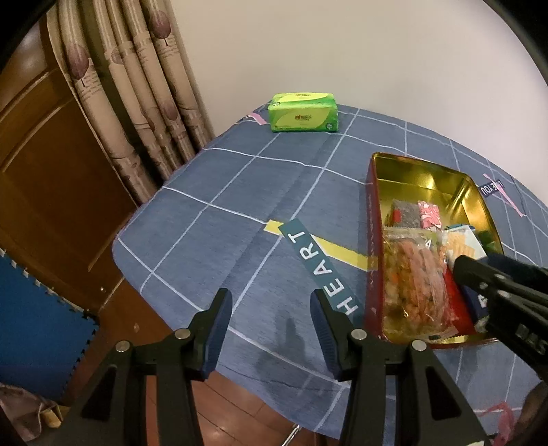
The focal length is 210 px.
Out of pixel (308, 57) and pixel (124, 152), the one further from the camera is pixel (124, 152).
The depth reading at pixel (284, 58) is 17 inches.
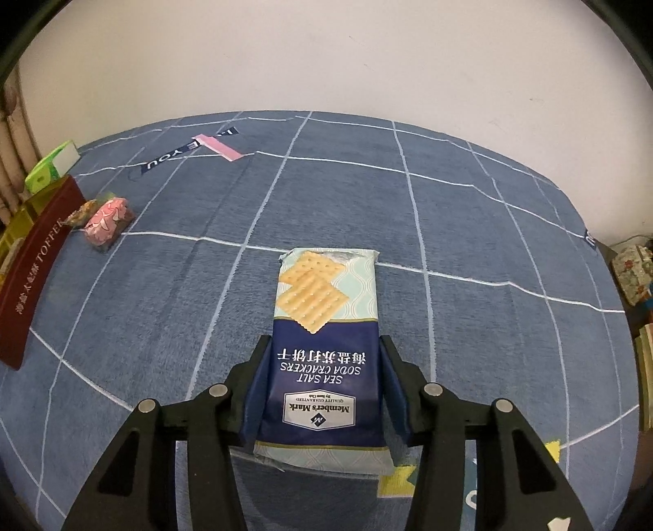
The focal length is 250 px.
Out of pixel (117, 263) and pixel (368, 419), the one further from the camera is pixel (117, 263).
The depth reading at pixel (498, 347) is 5 inches.
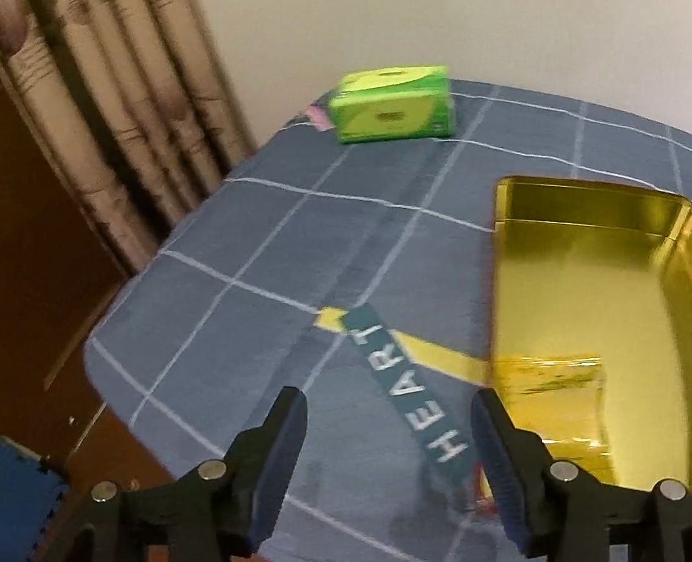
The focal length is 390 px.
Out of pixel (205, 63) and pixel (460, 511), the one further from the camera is pixel (205, 63).
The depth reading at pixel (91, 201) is 25 inches.
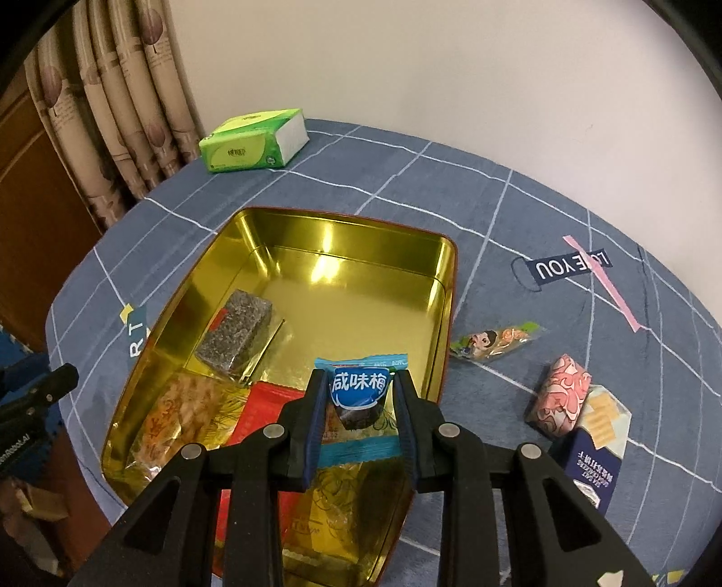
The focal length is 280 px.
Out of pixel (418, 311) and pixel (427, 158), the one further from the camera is pixel (427, 158).
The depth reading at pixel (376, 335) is 8 inches.
